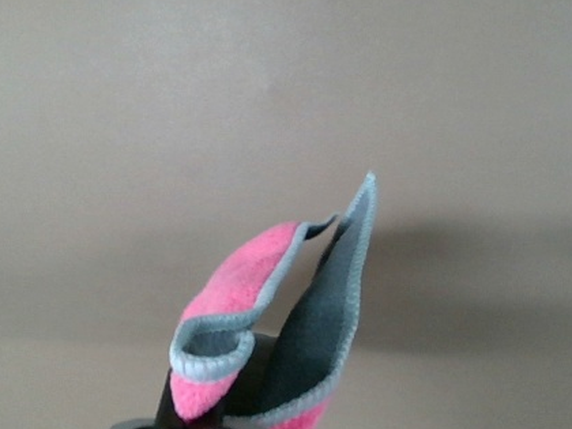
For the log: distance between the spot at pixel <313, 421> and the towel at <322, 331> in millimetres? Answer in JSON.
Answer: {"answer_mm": 26}
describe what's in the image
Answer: A pink and grey cloth with a light grey stitched border is bunched up at the bottom of the frame, apparently held by a dark gripper, against a plain beige-grey surface with soft shadows.
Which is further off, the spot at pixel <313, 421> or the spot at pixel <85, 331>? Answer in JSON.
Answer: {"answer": "spot at pixel <85, 331>"}
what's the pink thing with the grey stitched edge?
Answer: It looks like a folded or curled piece of cloth, probably a small towel or cleaning cloth.
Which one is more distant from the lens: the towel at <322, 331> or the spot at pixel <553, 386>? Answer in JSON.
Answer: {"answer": "spot at pixel <553, 386>"}
